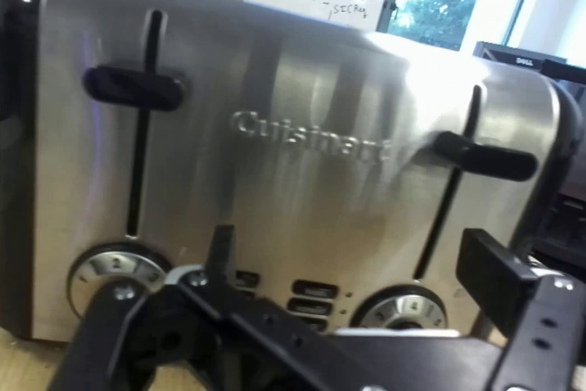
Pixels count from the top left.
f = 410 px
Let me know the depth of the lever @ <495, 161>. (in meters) 0.164 m
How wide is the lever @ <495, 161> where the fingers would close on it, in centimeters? 1.2 cm
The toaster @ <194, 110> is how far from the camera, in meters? 0.169 m
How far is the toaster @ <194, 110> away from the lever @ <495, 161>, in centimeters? 12.2 cm
